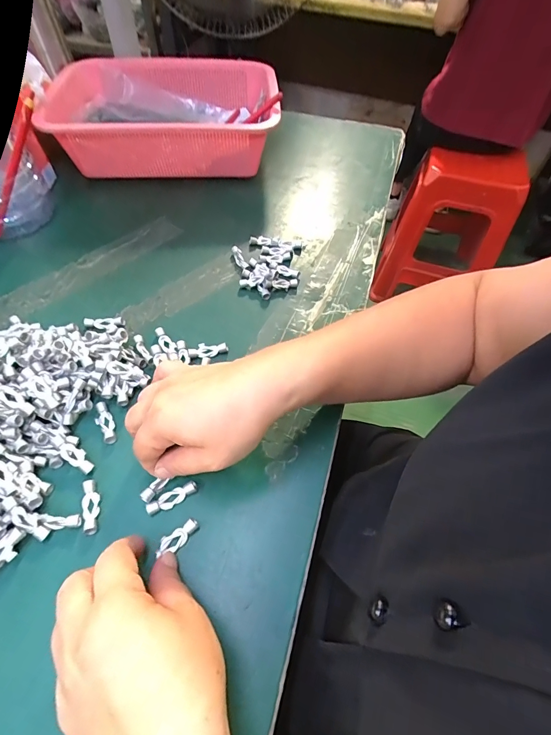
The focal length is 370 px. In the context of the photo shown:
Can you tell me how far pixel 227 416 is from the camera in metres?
0.22

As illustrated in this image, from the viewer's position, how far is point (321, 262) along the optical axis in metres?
0.43

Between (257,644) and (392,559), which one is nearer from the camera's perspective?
(392,559)

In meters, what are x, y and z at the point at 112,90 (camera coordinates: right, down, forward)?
(-0.238, -0.405, 0.537)

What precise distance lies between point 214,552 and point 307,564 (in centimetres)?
6.5

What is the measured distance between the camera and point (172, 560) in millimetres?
244

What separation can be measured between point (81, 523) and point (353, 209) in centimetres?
45.5

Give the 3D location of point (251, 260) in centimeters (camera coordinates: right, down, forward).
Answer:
(-2.7, -12.2, 41.9)

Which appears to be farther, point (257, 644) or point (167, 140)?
point (167, 140)

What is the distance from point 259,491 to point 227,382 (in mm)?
99

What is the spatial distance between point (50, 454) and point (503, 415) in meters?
0.31

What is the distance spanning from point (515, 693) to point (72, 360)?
1.073 feet

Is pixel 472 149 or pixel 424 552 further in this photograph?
pixel 472 149

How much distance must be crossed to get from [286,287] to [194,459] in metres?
0.23

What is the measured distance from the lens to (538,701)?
0.11 meters

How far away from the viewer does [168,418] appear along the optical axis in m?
0.22

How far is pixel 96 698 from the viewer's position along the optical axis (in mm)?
164

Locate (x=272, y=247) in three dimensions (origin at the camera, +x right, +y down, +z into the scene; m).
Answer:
(-0.004, -0.141, 0.434)

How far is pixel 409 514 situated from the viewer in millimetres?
190

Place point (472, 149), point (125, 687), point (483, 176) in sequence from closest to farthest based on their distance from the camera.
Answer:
point (125, 687), point (483, 176), point (472, 149)

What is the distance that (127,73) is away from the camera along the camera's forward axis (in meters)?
0.54

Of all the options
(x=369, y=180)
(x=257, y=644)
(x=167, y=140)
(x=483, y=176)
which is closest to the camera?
(x=257, y=644)

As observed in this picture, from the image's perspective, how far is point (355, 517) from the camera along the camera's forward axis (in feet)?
0.96
